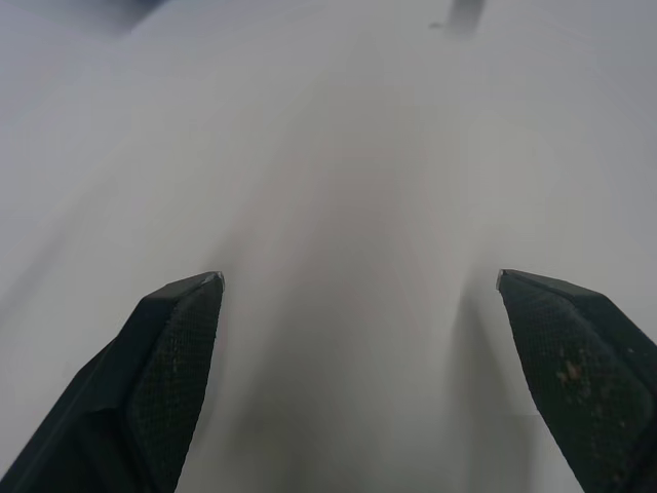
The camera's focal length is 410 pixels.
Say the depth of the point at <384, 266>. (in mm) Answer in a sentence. Its depth is about 125 mm.
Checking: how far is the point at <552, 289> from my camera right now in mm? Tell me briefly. About 79 mm.
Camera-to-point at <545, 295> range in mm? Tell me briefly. Roughly 80 mm.
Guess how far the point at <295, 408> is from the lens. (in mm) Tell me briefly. About 102 mm from the camera.
